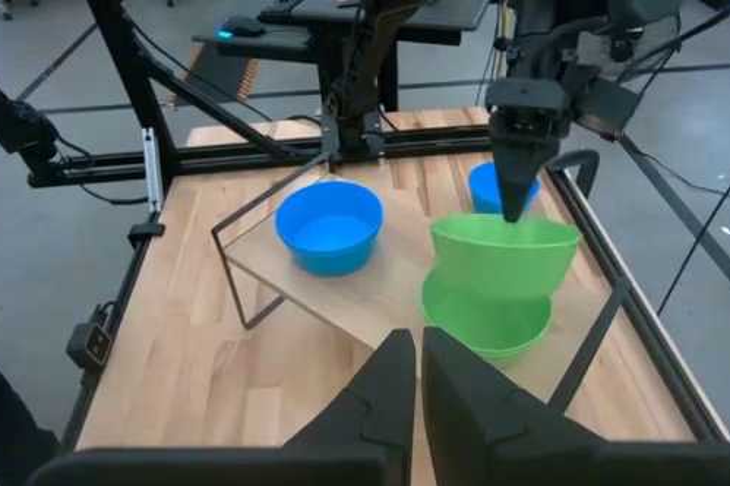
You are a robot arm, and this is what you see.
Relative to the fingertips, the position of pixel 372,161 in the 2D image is higher.
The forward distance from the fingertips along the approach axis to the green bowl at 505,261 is 0.269 m.
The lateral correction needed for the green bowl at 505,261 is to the right.
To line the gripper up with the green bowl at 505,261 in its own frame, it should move 0.096 m right and 0.077 m down.
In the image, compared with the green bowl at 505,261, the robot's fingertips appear lower.
